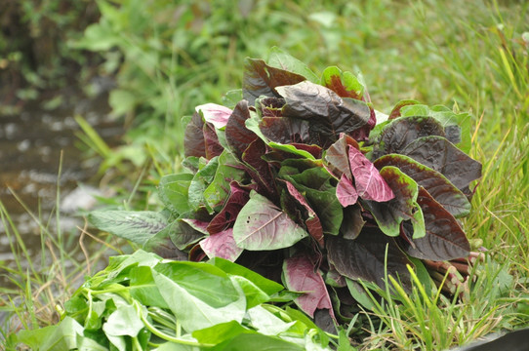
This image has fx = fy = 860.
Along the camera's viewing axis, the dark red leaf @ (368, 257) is 984 mm out.
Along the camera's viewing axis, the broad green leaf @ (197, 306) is 869 mm out.
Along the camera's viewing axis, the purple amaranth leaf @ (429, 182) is 972 mm out.
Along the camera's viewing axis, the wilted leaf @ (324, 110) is 989 mm out.
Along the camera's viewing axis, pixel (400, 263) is 972 mm out.
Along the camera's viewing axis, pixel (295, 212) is 994 mm out.
